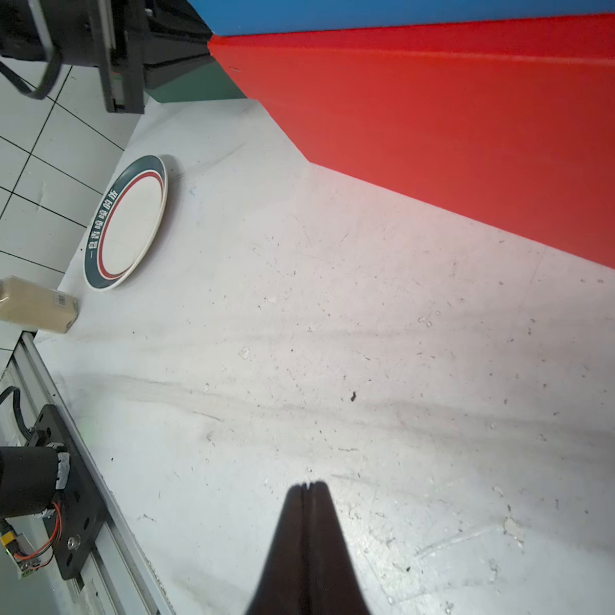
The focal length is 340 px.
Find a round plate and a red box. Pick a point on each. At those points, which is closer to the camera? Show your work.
Round plate: at (127, 224), depth ≈ 47.1 cm
Red box: at (494, 122), depth ≈ 12.7 cm
Compare the depths: 12.7 < 47.1
Answer: red box
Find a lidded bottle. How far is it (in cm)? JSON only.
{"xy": [23, 306], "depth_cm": 44.2}
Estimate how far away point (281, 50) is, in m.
0.17
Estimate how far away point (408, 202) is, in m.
0.24
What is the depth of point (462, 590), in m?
0.16
